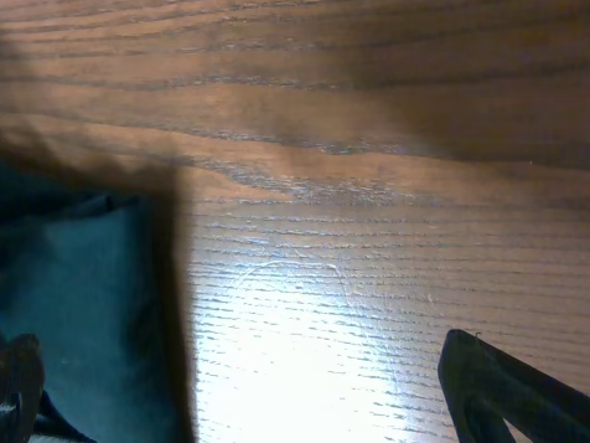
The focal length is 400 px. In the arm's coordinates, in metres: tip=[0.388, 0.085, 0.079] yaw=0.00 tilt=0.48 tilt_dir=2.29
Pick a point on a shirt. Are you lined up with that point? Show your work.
Shirt: at (82, 282)
Spot straight below the gripper: (303, 282)
Error right in the image ~ -0.096 m
Error up in the image ~ -0.001 m
Image right, in the arm's axes = (cos(yaw), sin(yaw)) = (cos(0.00), sin(0.00)) = (1.000, 0.000)
Image up, in the arm's axes = (-sin(yaw), cos(yaw)) = (0.000, 1.000)
Move = error right * image right + error up * image up = -0.096 * (1.000, 0.000) + (-0.001) * (0.000, 1.000) = (-0.096, -0.001) m
New position = tip + move = (0.388, 0.085) + (-0.096, -0.001) = (0.292, 0.084) m
Length of the move = sqrt((-0.096)**2 + (-0.001)**2) = 0.096 m
Lined up (within 0.02 m)? 0.096 >= 0.02, so no
